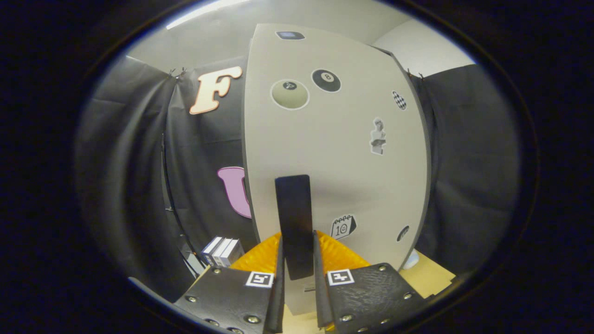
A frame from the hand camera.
<question>I want to know how far the point at 183,129 is from the camera. In mm, please. No need to be exact.</question>
<answer>548 mm</answer>
<question>the depth at the point at 187,249? In mm, please. No need to be exact.</question>
<answer>581 mm</answer>
<question>i need the depth for the point at 204,128
In mm, please. No need to be exact.</question>
<answer>562 mm</answer>
<question>From where this photo was taken, how far away is the point at 231,137? In mm, please. No need to be exact.</question>
<answer>579 mm</answer>
